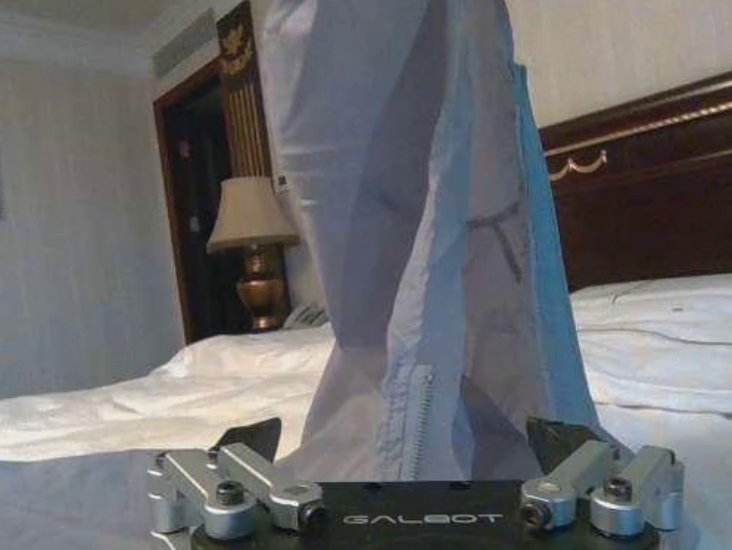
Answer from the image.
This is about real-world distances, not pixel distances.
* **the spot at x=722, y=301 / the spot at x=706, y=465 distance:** 55 cm.
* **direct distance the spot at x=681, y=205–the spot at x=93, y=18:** 336 cm.
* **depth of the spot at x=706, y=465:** 47 cm.
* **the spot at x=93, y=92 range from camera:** 362 cm.
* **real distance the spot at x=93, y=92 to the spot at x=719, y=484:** 395 cm.
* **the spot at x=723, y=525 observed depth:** 37 cm.
